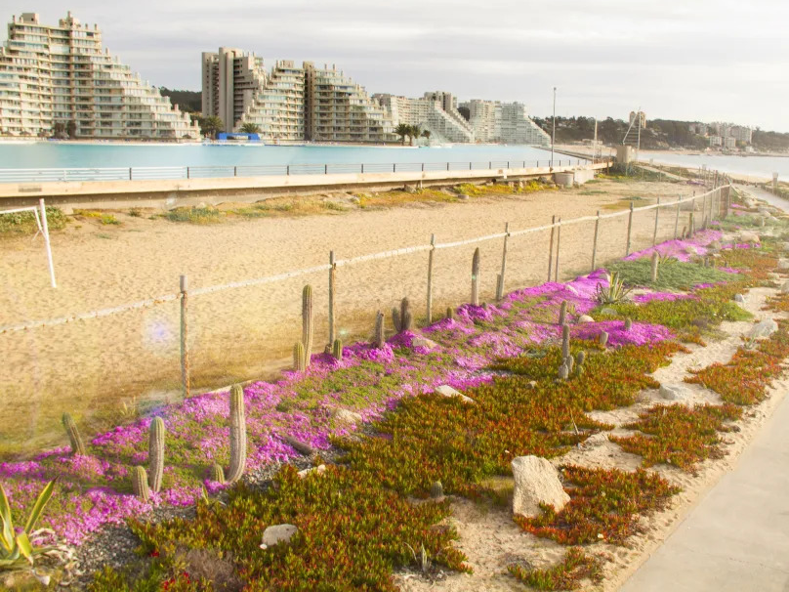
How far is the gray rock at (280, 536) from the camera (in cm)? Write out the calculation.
Edge pixels: (261, 539), (297, 529)
Real size ~ 34.1 cm
Size in pixels = sqrt((297 - 261)**2 + (539 - 529)**2) = 37 px
Focal length ~ 730 px
Depth = focal length * real size / size in pixels = 730 * 34.1 / 37 = 672.8 cm
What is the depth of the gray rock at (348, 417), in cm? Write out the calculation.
Edge pixels: (334, 412), (361, 421)
Real size ~ 37.9 cm
Size in pixels = sqrt((361 - 334)**2 + (421 - 412)**2) = 28 px
Depth = focal length * real size / size in pixels = 730 * 37.9 / 28 = 988.1 cm
